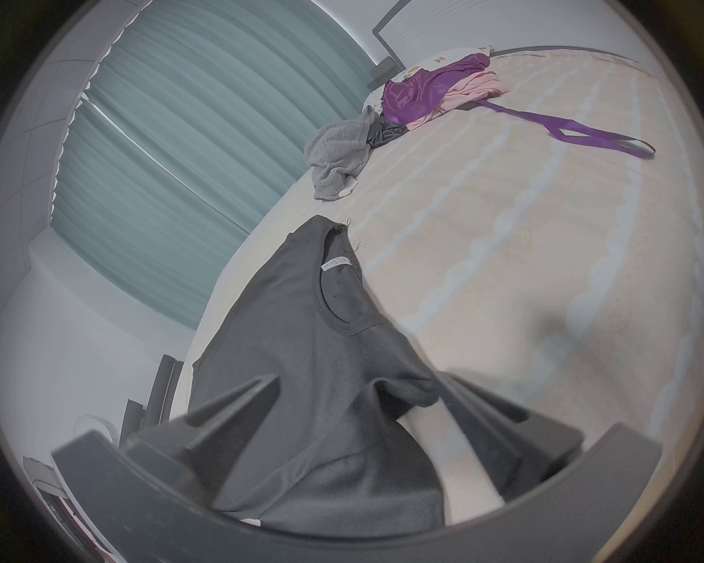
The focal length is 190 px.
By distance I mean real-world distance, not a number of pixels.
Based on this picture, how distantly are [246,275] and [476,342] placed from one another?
2.019 ft

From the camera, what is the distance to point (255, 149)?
1159 mm

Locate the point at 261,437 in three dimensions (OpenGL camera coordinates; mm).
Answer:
(-92, -160, -149)

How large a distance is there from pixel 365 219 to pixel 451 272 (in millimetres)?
148

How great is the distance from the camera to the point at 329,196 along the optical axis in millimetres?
354

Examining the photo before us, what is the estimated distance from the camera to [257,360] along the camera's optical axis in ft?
0.75

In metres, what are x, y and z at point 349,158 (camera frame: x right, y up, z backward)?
(-0.003, 0.269, -0.373)

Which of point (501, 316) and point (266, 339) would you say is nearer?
point (501, 316)

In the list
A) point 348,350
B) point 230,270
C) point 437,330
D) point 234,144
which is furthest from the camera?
point 234,144

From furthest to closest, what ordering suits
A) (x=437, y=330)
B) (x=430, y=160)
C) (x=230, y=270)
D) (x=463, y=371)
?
(x=230, y=270)
(x=430, y=160)
(x=437, y=330)
(x=463, y=371)

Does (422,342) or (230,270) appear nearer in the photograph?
(422,342)

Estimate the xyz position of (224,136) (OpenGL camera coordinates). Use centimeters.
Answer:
(-94.0, 107.1, -102.2)

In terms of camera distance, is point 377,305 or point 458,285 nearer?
point 458,285

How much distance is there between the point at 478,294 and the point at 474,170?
14.2cm

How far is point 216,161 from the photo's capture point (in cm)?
111.0

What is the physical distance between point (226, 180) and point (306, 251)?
1.51 m

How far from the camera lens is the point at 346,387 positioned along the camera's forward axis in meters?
0.13

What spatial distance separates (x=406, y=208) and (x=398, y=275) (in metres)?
0.09

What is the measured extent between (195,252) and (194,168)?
794mm

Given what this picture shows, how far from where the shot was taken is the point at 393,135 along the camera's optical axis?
36.2 centimetres

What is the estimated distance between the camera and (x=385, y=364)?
0.384 ft

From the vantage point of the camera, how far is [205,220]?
136.1cm

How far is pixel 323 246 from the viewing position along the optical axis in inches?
10.00
